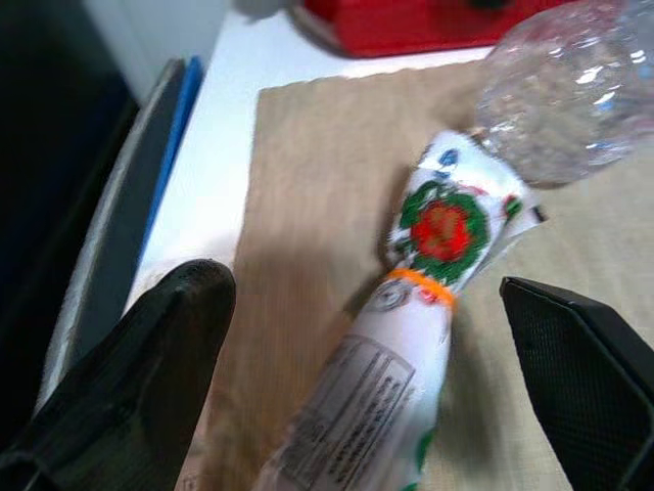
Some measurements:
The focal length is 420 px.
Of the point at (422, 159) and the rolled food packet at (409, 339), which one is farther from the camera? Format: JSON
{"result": "point at (422, 159)"}

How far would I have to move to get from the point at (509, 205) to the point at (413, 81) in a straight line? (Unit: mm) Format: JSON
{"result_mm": 131}

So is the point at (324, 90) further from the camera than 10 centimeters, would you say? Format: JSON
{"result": true}

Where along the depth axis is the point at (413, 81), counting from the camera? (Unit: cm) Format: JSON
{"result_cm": 24.7}

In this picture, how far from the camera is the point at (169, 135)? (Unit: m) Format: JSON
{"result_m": 0.429}

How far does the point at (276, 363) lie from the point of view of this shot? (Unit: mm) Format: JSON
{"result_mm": 139}

